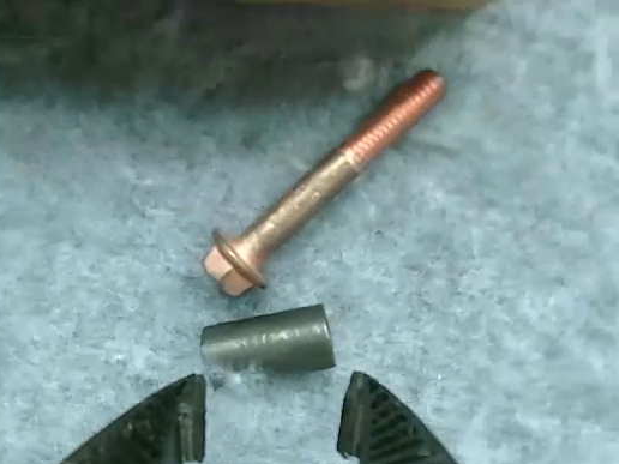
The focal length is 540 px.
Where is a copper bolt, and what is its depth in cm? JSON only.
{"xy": [233, 263], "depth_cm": 13.6}
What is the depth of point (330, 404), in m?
0.157
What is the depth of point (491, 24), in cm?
13.3
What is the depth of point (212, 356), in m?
0.145
